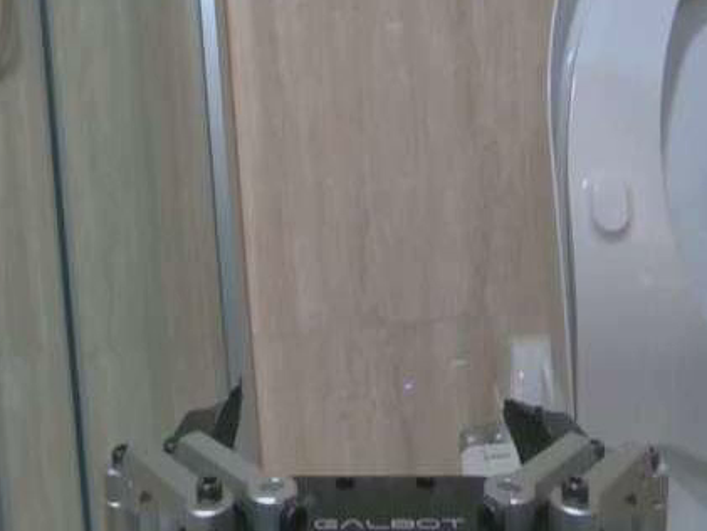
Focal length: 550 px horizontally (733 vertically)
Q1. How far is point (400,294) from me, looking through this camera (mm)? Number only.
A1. 845

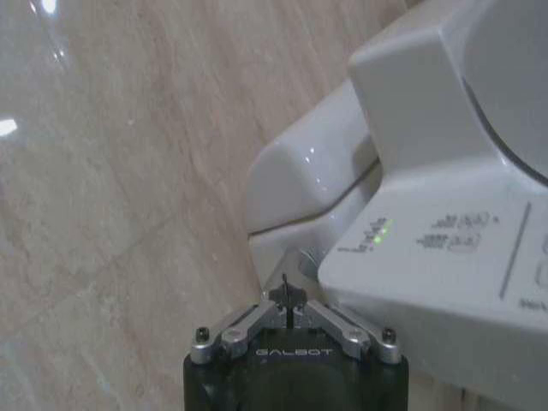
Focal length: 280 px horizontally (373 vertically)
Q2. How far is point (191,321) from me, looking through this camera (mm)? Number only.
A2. 429

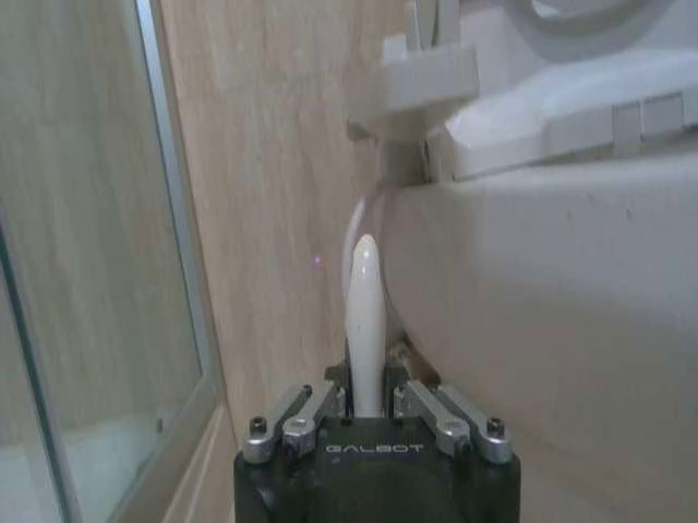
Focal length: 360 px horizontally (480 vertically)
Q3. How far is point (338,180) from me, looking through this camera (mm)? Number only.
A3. 706

